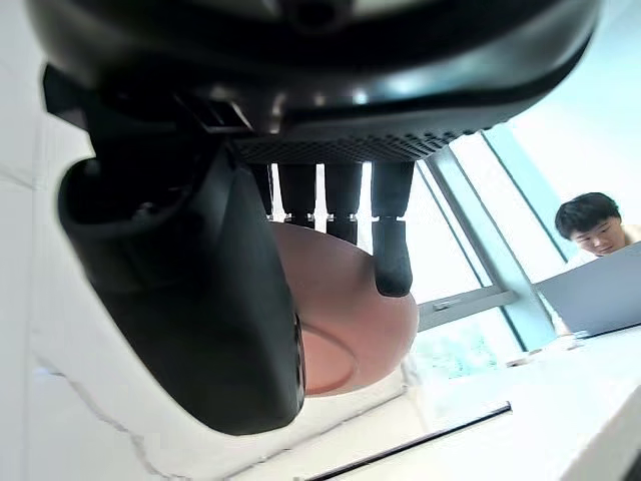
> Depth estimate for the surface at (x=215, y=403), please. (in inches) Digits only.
2.7
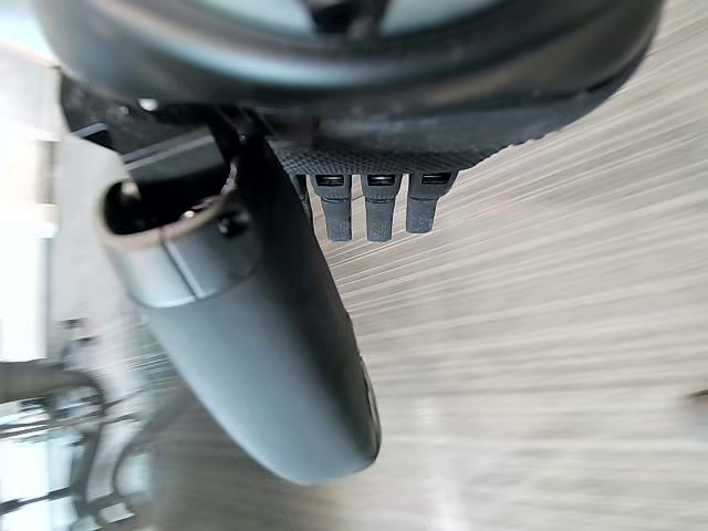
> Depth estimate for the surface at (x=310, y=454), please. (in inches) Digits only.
2.7
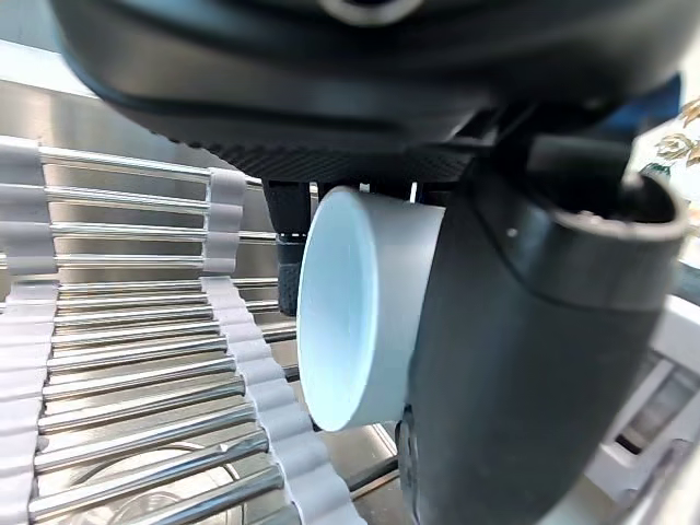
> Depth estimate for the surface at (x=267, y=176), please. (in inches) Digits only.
3.4
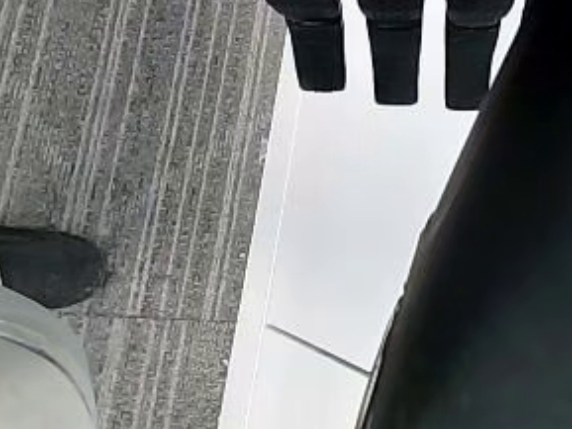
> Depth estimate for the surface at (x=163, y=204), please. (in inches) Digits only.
26.1
